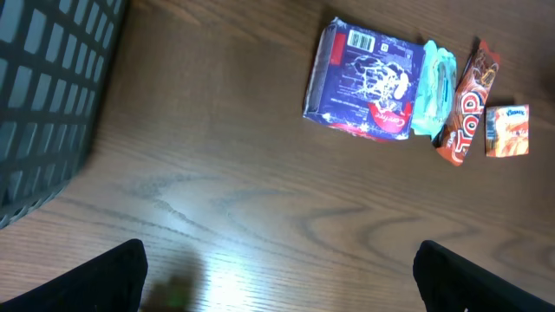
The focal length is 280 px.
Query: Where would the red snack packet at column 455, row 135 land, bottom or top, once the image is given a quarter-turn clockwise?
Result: bottom
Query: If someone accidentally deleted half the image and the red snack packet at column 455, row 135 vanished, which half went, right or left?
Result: right
